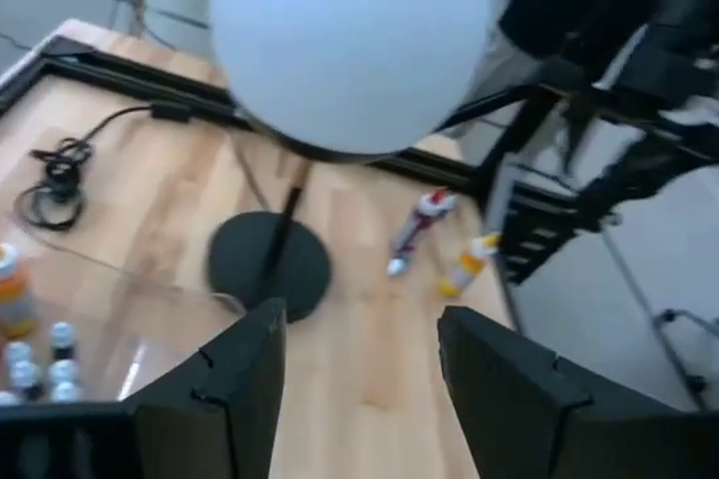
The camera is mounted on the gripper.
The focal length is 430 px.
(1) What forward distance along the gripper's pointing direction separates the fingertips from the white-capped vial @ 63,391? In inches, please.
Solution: 7.1 in
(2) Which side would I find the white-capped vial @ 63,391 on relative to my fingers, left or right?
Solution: left
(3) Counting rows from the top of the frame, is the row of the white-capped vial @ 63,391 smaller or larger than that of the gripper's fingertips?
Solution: larger
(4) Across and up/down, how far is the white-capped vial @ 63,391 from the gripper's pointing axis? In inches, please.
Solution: left: 8.7 in, down: 6.7 in
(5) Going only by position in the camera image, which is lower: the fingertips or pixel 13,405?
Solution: pixel 13,405
